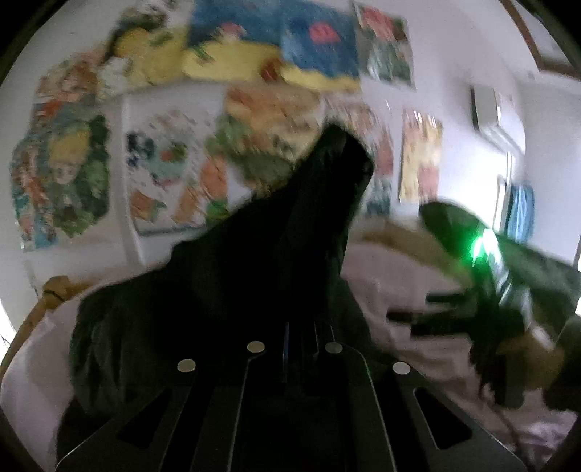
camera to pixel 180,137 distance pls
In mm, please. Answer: That's 433 millimetres.
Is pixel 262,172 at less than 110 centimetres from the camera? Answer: yes
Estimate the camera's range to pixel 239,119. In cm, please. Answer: Close to 46.4 centimetres.
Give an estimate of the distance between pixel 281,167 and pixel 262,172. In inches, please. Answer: Roughly 2.0 inches.
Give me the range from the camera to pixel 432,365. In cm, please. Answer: About 27.1 centimetres.
